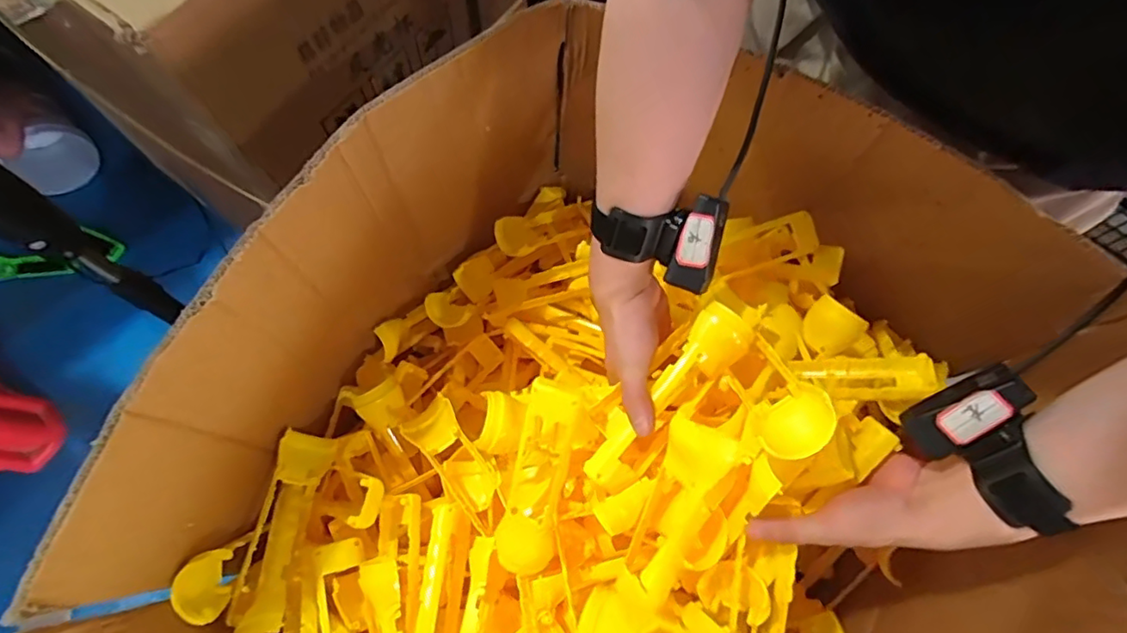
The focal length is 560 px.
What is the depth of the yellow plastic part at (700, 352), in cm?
43.1
